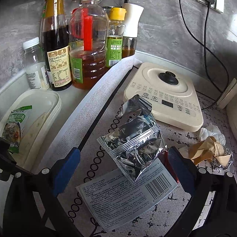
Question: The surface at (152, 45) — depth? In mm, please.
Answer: 291 mm.

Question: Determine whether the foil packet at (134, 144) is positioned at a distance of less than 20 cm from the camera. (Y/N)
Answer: Y.

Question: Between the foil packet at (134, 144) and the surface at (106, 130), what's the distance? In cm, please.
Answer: 7 cm.

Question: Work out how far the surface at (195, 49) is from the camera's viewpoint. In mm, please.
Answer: 237 mm.

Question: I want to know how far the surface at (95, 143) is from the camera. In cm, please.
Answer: 16 cm.

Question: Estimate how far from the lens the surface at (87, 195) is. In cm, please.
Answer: 10 cm.

